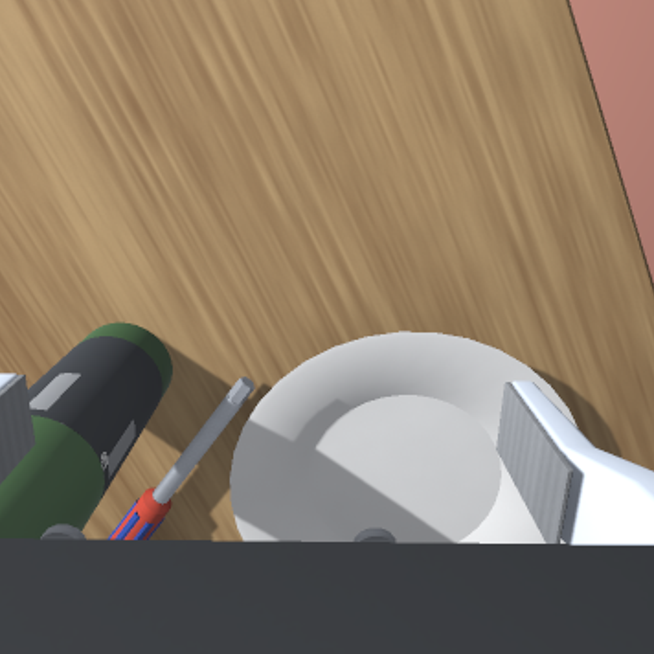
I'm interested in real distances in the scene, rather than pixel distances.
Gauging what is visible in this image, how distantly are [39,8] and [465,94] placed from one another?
167 mm

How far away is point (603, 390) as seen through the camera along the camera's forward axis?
245 millimetres

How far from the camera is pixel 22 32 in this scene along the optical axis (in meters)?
0.188

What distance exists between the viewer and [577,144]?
202 millimetres

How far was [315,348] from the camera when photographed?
0.239 m

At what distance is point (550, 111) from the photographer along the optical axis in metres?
0.197

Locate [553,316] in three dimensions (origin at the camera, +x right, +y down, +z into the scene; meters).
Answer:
(0.100, -0.006, 0.231)

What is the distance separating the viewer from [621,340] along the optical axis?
0.772 feet

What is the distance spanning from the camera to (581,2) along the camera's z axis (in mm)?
719

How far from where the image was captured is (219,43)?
0.189 m

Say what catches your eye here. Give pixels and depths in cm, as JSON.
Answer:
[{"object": "bottle", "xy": [78, 432], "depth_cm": 17.0}, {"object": "screwdriver", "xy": [160, 496], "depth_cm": 25.8}, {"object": "plate", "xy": [384, 447], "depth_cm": 25.5}]

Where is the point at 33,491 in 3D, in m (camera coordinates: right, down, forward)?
(-0.081, 0.045, 0.151)
